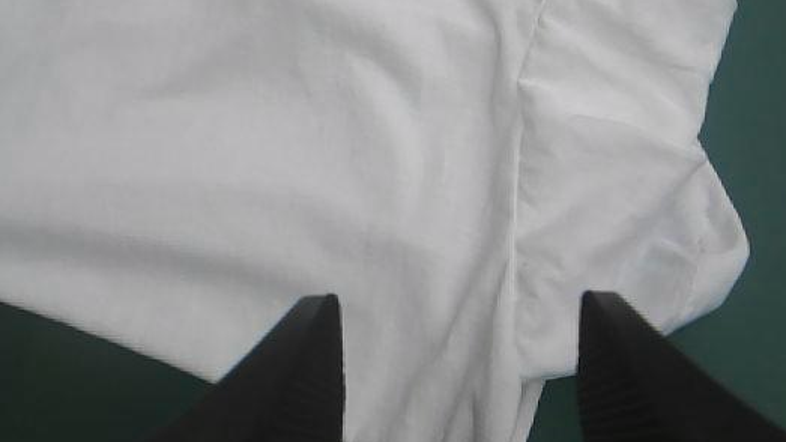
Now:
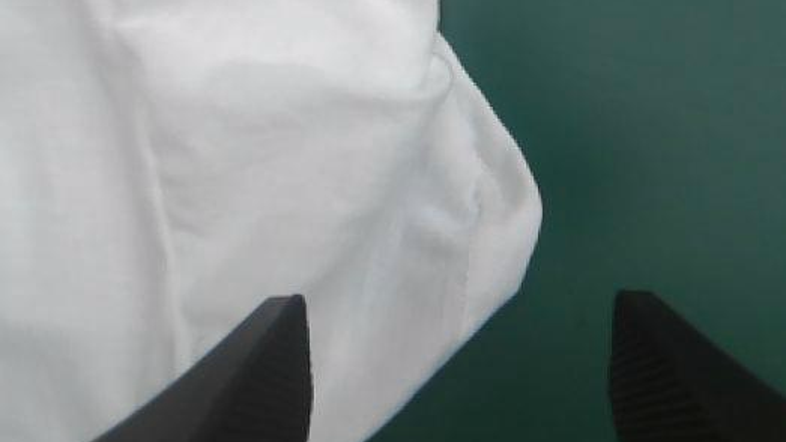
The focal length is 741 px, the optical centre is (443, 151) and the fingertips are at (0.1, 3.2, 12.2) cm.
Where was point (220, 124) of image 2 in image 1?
[571, 143]
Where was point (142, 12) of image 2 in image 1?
[536, 77]
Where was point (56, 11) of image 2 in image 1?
[483, 68]
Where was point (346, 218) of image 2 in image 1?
[630, 215]
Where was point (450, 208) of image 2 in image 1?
[682, 243]
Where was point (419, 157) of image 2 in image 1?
[668, 205]
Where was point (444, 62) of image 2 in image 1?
[702, 147]
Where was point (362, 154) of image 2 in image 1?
[648, 180]
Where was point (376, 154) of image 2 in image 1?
[657, 182]
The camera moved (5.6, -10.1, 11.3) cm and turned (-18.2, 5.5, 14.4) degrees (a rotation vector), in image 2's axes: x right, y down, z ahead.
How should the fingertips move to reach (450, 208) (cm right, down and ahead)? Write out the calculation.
Same point in image 1: (682, 243)
Lens distortion: small
Corrected for the turn = (682, 243) rotated by (18.2, -5.5, -14.4) degrees = (596, -46)
Disparity in y = -46 - 208 = -254 px
Pixels from centre = -46 - 151 = -197 px
Depth = (focal length × move down - pixels from centre × move ahead) / disparity = (741 × (-10.1) - (-197) × 11.3) / (-254) = (-7484.1 - (-2226.1)) / (-254) = -5258 / (-254) = 20.7 cm
Right of the camera = (x - centre x) × depth / focal length = (450 - 443) × 20.7 / 741 = 0.2 cm
Down from the camera = (y - centre y) × depth / focal length = (208 - 151) × 20.7 / 741 = 1.6 cm
From the fingertips = (right, down, depth) - fingertips = (0.2, 1.6, 20.7) - (0.1, 3.2, 12.2) = (0.1, -1.6, 8.5) cm
Is that point where the fingertips would close? no
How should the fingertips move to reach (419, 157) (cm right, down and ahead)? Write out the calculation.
Same point in image 1: (668, 205)
Lens distortion: small
Corrected for the turn = (668, 205) rotated by (18.2, -5.5, -14.4) degrees = (576, -81)
Disparity in y = -81 - 157 = -238 px
Pixels from centre = -81 - 151 = -232 px
Depth = (focal length × move down - pixels from centre × move ahead) / disparity = (741 × (-10.1) - (-232) × 11.3) / (-238) = (-7484.1 - (-2621.6)) / (-238) = -4862.5 / (-238) = 20.4 cm
Right of the camera = (x - centre x) × depth / focal length = (419 - 443) × 20.4 / 741 = -0.7 cm
Down from the camera = (y - centre y) × depth / focal length = (157 - 151) × 20.4 / 741 = 0.2 cm
From the fingertips = (right, down, depth) - fingertips = (-0.7, 0.2, 20.4) - (0.1, 3.2, 12.2) = (-0.8, -3.0, 8.2) cm
Is that point where the fingertips would close? no
